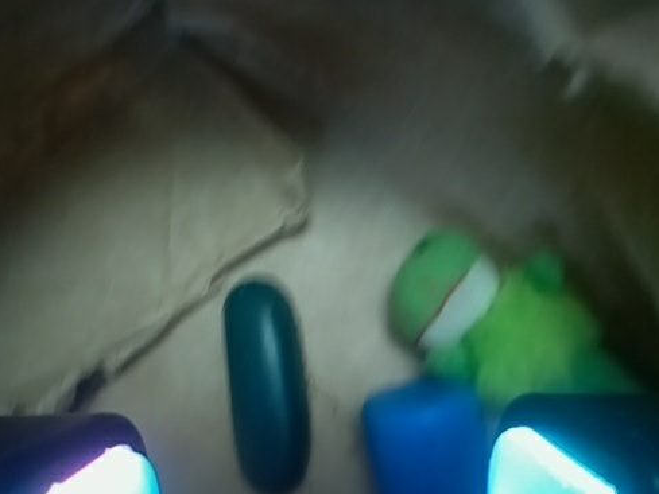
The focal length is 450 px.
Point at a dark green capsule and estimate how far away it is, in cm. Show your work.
Location: (260, 329)
Edge pixels: (231, 391), (304, 384)
Size in pixels = √((304 - 231)² + (391 - 384)²) = 73 px
Actual size ≈ 2.5 cm
Depth = focal length · actual size / size in pixels = 450 · 2.5 / 73 = 15.4 cm
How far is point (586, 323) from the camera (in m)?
0.13
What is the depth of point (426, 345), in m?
0.14
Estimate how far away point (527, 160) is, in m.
0.14
